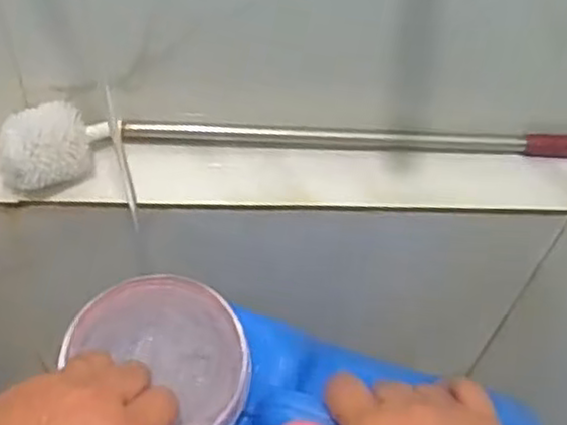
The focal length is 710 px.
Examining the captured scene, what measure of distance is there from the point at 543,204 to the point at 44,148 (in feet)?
1.555

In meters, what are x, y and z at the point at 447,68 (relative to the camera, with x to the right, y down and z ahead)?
(0.151, -0.132, 0.656)

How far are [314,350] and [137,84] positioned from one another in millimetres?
305

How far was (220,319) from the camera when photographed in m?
0.463

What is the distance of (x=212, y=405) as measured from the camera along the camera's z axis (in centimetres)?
43.6

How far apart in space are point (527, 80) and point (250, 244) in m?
0.305

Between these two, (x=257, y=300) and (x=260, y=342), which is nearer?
(x=260, y=342)

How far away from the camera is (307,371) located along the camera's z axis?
50.2 cm

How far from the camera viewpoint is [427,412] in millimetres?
404

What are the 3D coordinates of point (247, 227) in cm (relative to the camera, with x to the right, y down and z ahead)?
(-3.4, 1.4, 67.8)

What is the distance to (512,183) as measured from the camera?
71.6cm

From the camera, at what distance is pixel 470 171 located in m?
0.722

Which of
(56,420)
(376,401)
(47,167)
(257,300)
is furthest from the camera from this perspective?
(257,300)

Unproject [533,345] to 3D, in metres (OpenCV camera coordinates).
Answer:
(0.271, 0.144, 0.782)

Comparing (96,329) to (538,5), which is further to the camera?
(538,5)

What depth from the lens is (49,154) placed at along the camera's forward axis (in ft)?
2.016

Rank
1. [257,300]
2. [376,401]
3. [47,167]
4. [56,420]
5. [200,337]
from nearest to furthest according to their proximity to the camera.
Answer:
[56,420] < [376,401] < [200,337] < [47,167] < [257,300]

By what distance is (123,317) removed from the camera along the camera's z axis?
0.464 meters

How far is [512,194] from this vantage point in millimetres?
710

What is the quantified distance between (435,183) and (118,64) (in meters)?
0.329

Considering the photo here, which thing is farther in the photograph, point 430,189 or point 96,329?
point 430,189

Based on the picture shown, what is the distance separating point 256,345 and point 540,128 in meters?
0.397

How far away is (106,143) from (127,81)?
0.077 metres
